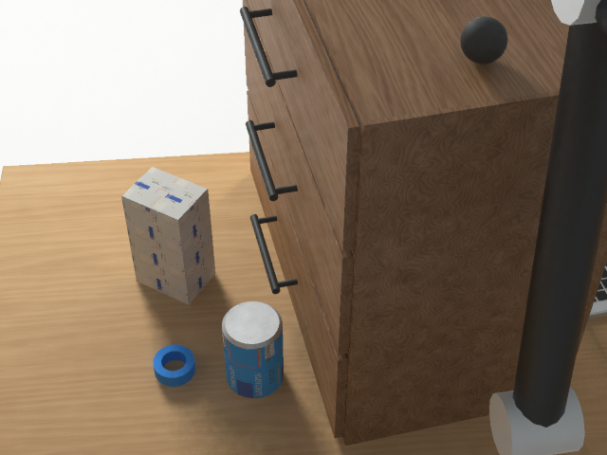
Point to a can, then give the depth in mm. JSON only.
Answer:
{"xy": [253, 349], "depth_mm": 1182}

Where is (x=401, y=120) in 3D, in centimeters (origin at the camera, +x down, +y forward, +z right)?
(-9.2, 85.9, 8.5)

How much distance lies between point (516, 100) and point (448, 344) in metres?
0.340

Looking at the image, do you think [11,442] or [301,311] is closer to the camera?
[11,442]

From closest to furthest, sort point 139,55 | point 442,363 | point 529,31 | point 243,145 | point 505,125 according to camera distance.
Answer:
point 505,125 < point 529,31 < point 442,363 < point 243,145 < point 139,55

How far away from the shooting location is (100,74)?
301.2cm

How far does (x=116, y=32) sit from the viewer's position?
3168mm

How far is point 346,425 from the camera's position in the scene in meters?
1.178

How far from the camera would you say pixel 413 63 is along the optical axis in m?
0.917

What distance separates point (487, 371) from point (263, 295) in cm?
35.2

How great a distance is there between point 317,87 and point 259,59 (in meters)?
0.126

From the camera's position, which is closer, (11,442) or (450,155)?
(450,155)

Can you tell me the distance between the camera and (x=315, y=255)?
1.123 m

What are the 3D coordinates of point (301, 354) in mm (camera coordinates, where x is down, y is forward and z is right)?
(167, 1308, -3)

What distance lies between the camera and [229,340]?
1189 millimetres

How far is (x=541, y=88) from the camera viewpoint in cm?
89.0

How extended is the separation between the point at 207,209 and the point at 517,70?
1.738 ft

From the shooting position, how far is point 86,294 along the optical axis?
138.1cm
